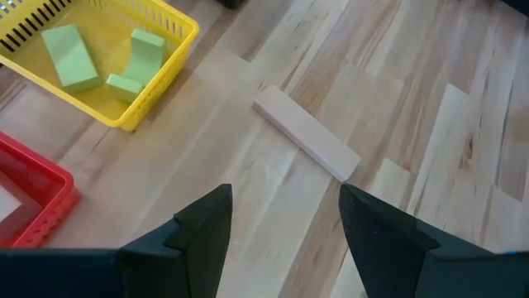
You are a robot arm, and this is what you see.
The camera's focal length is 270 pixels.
The light green bar block at (79, 79) closer than 100 millimetres to the fingertips?
no
to reach the wood block at (324, 147) do the jaws go right?
yes
The red bin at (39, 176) within 160 millimetres of the fingers' ends?
no
